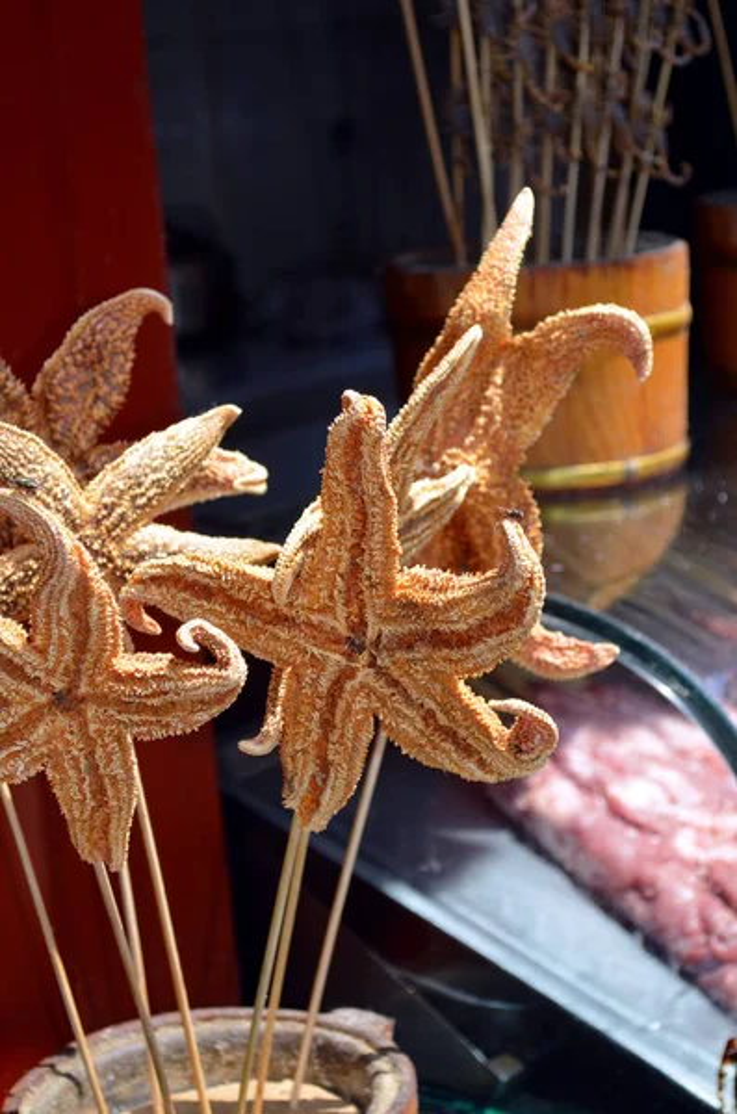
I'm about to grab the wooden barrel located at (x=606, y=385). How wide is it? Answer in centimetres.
17 centimetres
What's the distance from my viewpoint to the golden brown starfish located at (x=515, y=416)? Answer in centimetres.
80 centimetres
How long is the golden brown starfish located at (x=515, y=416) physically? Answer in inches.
6 inches
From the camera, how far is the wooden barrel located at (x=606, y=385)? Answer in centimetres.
115 centimetres
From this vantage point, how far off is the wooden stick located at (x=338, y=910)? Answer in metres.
0.81 metres
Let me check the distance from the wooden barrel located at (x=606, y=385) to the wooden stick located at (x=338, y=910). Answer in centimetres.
43 centimetres
